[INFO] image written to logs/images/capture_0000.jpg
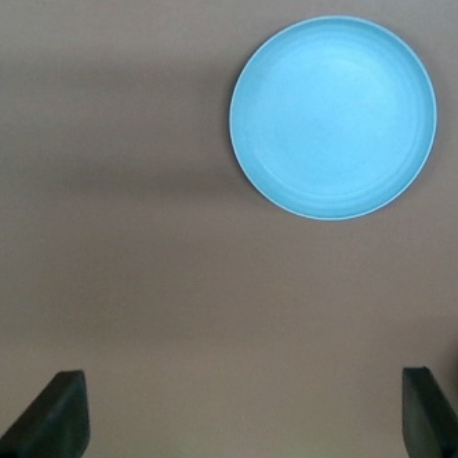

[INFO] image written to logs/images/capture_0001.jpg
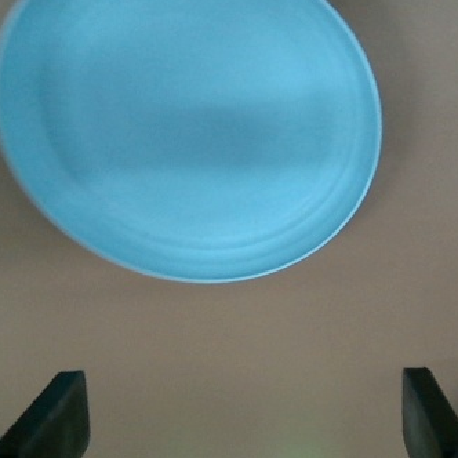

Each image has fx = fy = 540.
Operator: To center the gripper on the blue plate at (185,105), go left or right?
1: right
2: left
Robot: 2
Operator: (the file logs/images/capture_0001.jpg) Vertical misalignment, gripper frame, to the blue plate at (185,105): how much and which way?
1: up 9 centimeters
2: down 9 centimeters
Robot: 1
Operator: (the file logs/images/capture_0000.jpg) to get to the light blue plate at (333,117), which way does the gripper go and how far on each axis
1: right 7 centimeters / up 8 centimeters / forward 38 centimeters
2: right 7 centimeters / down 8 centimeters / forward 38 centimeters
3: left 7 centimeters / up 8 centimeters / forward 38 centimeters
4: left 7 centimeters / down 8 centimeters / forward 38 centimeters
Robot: 1
